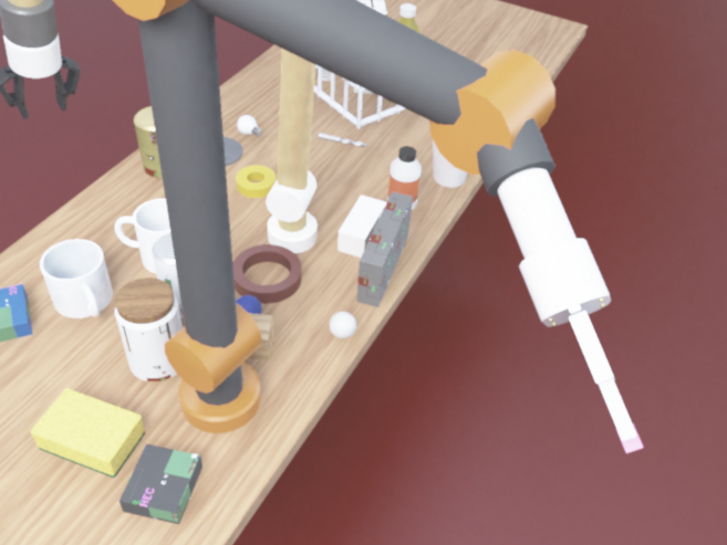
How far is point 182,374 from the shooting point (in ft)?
3.13

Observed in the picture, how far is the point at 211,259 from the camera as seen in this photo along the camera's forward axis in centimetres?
80.8

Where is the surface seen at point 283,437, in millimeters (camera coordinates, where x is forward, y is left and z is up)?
(1007, 106, -219)

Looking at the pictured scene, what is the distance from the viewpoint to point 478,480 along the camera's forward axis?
5.575 feet

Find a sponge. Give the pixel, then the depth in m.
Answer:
(89, 432), 0.950 m

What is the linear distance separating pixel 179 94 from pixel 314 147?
0.82m

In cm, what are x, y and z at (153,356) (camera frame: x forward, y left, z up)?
(101.5, 28.0, -11.2)

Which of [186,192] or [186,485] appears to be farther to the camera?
[186,485]

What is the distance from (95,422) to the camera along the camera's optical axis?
3.151 ft

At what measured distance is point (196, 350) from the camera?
0.90 metres

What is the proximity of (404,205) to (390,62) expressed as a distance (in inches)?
23.33

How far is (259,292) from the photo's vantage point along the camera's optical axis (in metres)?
1.16

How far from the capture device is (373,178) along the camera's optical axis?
55.50 inches

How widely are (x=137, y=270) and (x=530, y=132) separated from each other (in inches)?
29.84

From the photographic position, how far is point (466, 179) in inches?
56.00

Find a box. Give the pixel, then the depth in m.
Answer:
(162, 483), 0.918 m

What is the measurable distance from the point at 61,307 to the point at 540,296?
0.78 m

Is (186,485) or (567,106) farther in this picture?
(567,106)
